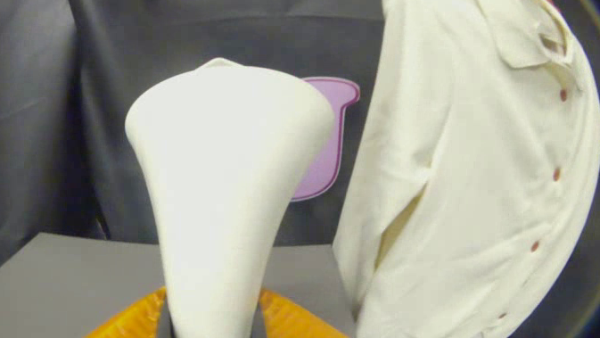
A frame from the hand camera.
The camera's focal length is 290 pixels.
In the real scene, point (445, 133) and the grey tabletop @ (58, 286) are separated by 487 millimetres, point to point.
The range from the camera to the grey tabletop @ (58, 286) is 261 millimetres.
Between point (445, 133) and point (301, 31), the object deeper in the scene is point (301, 31).
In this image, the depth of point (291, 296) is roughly 315 millimetres.
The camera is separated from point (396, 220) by 242 millimetres.
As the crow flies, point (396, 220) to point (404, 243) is 27 millimetres.
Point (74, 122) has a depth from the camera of 432 millimetres.
